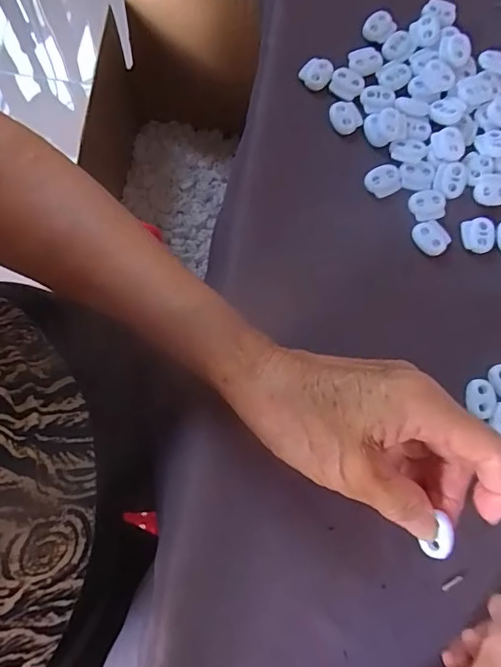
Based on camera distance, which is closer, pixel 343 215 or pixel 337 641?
pixel 337 641

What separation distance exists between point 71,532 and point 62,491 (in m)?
0.025

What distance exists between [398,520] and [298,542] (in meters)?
0.063

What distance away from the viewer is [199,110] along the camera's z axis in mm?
826

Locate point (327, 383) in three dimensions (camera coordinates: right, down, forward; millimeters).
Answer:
(34, 22, 228)

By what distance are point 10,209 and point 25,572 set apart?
7.67 inches

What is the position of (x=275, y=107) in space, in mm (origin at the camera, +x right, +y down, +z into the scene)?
(16, -157, 345)

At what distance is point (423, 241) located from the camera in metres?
0.316

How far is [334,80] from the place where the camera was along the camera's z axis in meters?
0.336

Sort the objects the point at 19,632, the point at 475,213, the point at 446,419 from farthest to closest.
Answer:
the point at 475,213 > the point at 19,632 > the point at 446,419

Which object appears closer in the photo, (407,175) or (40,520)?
(40,520)

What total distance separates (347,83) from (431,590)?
31.3 centimetres

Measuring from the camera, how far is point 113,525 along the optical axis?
429mm

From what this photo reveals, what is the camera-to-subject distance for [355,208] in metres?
0.327

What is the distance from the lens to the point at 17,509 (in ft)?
0.848

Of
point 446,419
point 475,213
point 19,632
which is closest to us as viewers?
point 446,419

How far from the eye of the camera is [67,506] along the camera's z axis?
29.0 cm

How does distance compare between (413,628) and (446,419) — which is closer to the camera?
(446,419)

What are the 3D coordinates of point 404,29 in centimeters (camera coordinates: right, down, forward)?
(10.4, -20.8, 34.8)

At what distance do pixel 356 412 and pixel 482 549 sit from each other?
0.131 metres

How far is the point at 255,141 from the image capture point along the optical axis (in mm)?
344

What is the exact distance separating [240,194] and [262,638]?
0.271 m

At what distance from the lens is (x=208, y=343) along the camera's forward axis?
0.772ft
